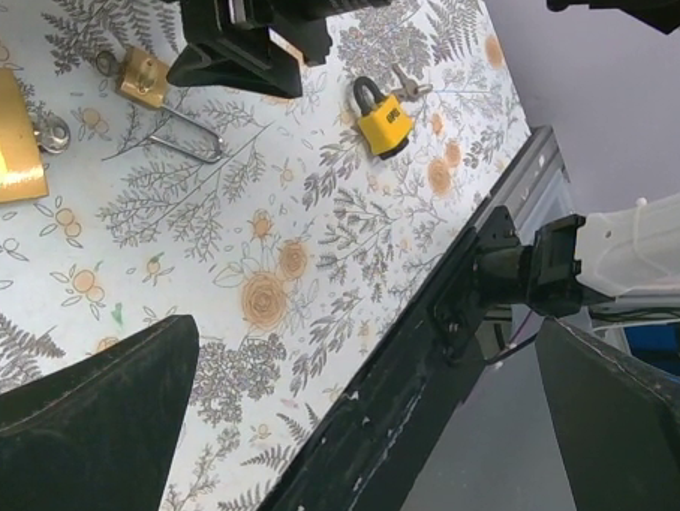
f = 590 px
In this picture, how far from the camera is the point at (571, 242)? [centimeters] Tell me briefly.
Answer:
Somewhere near 53.4 centimetres.
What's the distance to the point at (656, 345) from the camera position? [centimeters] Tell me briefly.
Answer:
208.7 centimetres from the camera.
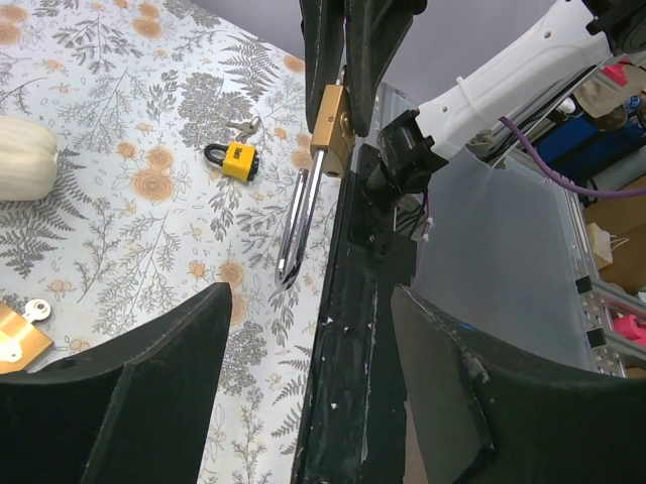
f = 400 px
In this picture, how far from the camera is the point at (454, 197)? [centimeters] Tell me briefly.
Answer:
Somewhere near 71.4 centimetres.
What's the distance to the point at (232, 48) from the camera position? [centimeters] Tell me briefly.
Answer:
63.7 centimetres from the camera.
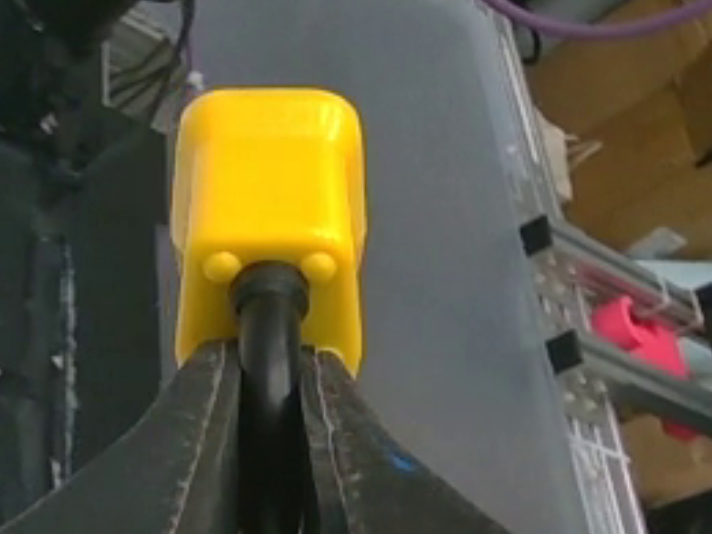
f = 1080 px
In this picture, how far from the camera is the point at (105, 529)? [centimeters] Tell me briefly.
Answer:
Somewhere near 8.2 centimetres.
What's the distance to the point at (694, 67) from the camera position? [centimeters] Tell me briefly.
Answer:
222.2 centimetres from the camera.
